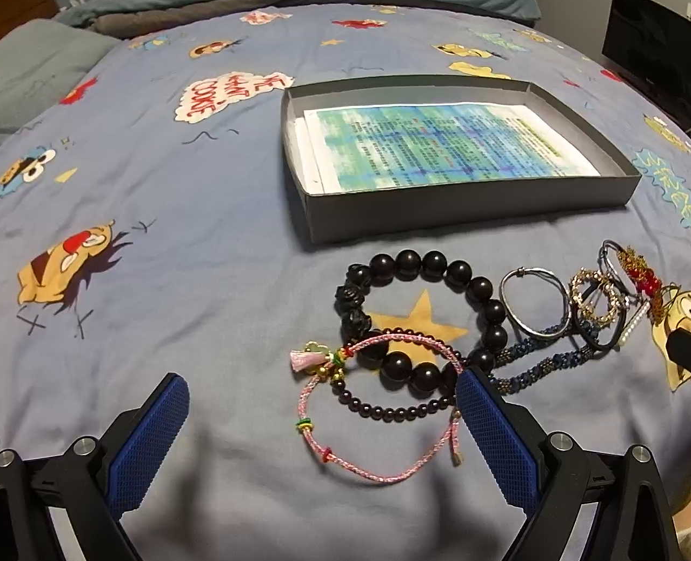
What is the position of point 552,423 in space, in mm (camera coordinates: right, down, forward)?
(111, 75, 140)

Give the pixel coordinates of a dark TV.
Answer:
(664, 54)

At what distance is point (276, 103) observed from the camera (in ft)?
1.067

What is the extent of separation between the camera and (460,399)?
0.107m

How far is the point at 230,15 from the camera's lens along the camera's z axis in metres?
0.726

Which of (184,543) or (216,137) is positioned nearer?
(184,543)

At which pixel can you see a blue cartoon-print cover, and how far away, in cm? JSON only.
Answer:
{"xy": [134, 195], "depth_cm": 23.8}

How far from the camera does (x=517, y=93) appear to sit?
31.6 cm

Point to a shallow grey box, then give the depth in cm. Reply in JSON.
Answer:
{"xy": [464, 208], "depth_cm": 19.2}

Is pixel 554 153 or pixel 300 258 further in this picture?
pixel 554 153

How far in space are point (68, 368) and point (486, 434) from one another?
212 millimetres

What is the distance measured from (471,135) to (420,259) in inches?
6.99

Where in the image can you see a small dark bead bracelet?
(394, 414)

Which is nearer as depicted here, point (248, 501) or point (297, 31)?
point (248, 501)

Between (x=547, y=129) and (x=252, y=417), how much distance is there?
15.29 inches

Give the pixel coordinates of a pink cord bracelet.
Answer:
(367, 471)

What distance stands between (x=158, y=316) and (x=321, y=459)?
0.113 meters

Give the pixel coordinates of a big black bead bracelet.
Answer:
[432,265]

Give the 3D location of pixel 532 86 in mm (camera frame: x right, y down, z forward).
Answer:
(229, -231, 304)

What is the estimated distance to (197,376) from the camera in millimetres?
145

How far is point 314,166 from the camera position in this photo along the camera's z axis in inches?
9.71

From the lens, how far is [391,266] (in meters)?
0.179

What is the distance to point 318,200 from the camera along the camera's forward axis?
6.70 inches
